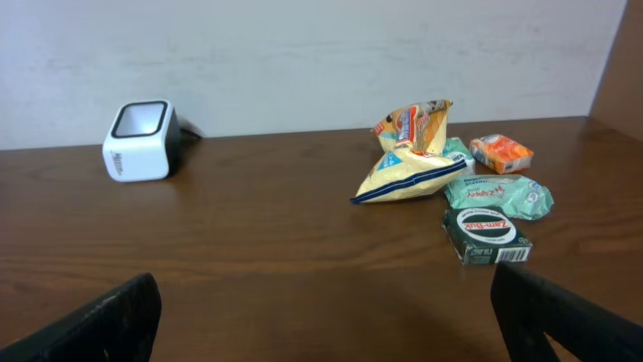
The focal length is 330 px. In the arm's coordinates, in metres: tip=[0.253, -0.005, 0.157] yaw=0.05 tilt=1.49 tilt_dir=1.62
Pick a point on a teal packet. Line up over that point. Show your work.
Teal packet: at (509, 191)
Where the gripper would land: below the image
Gap right in the image ~ 0.216 m
Gap up in the image ~ 0.259 m
Image right, in the arm's axes = (cos(yaw), sin(yaw)) = (cos(0.05), sin(0.05)) = (0.999, 0.050)
Image up, in the arm's axes = (-sin(yaw), cos(yaw)) = (-0.050, 0.999)
Move = gap right * image right + gap up * image up = 0.216 * (0.999, 0.050) + 0.259 * (-0.050, 0.999) = (0.203, 0.270) m
Target = tip + move = (0.253, -0.005) + (0.203, 0.270) = (0.456, 0.265) m
Length of the move = sqrt(0.203**2 + 0.270**2) = 0.338 m
Lined up before the move (within 0.02 m)? 0.338 >= 0.02, so no
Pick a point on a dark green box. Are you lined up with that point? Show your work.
Dark green box: at (489, 241)
Where the gripper would land: below the image
Gap right in the image ~ 0.157 m
Gap up in the image ~ 0.177 m
Image right, in the arm's axes = (cos(yaw), sin(yaw)) = (cos(0.05), sin(0.05)) = (0.999, 0.050)
Image up, in the arm's axes = (-sin(yaw), cos(yaw)) = (-0.050, 0.999)
Move = gap right * image right + gap up * image up = 0.157 * (0.999, 0.050) + 0.177 * (-0.050, 0.999) = (0.148, 0.185) m
Target = tip + move = (0.253, -0.005) + (0.148, 0.185) = (0.401, 0.180) m
Length of the move = sqrt(0.148**2 + 0.185**2) = 0.237 m
Lined up (within 0.02 m)? 0.237 >= 0.02, so no
